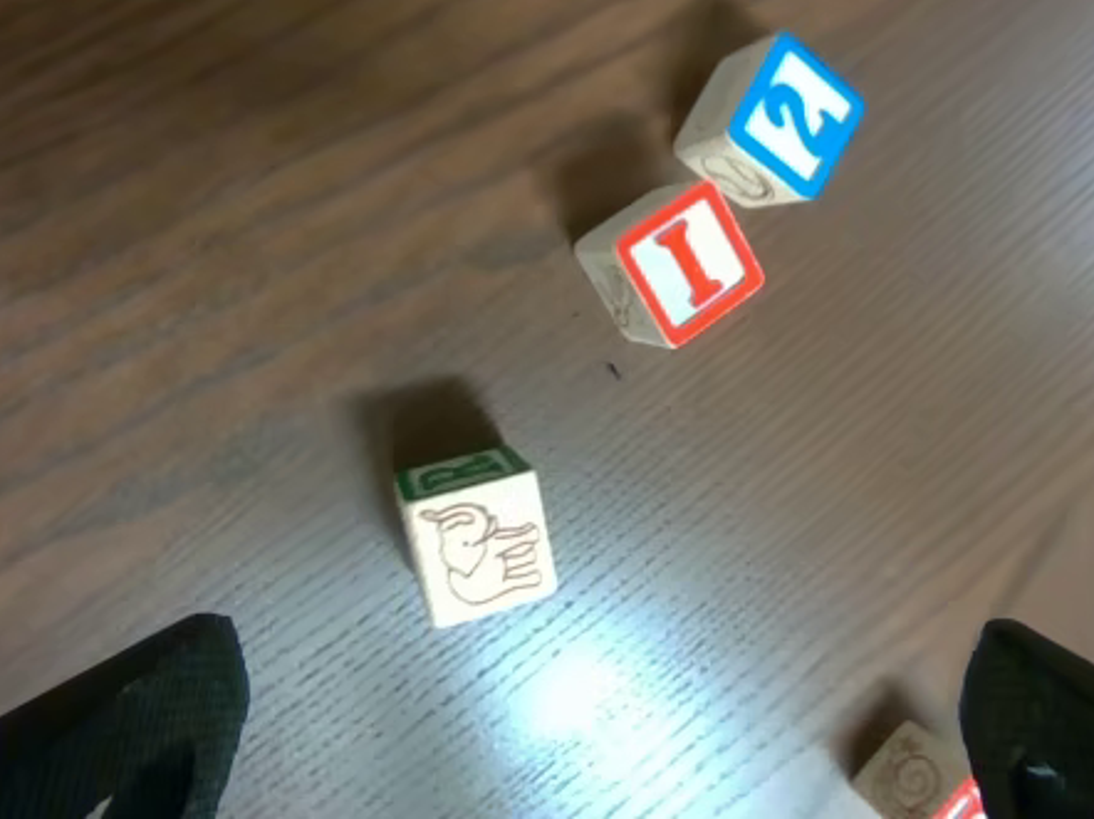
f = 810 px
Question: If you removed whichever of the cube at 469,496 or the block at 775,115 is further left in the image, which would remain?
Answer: the block

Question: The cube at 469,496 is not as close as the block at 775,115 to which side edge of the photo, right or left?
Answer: right

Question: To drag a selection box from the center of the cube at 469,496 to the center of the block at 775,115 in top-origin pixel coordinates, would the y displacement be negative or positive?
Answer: negative

